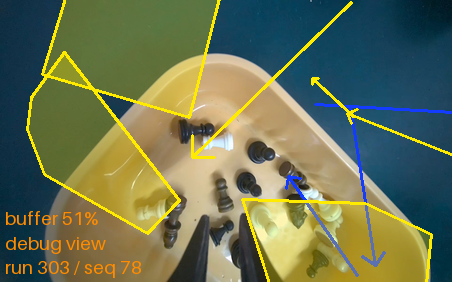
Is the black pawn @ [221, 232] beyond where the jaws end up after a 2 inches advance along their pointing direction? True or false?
False.
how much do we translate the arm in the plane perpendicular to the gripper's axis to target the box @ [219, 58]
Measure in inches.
left by 0.1, up by 3.3
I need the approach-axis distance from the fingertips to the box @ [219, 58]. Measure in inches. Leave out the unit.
1.7
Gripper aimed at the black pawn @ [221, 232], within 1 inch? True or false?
False.
